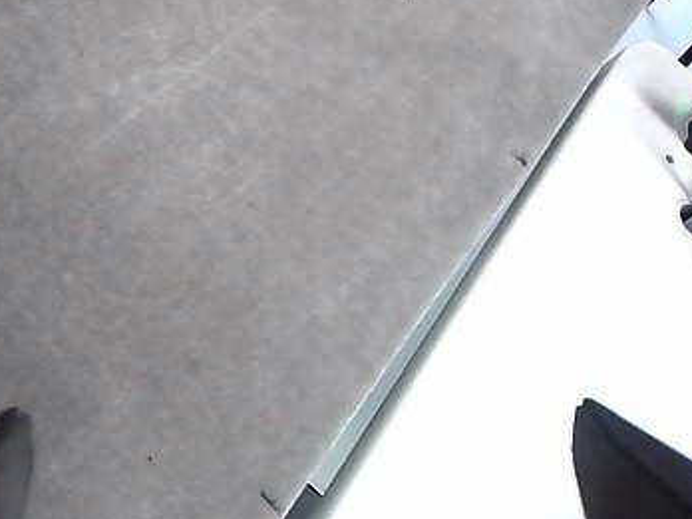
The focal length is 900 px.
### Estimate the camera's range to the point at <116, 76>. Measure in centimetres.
36.1 cm

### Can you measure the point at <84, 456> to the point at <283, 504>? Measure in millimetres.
73 mm

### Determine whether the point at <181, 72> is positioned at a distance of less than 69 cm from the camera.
Yes

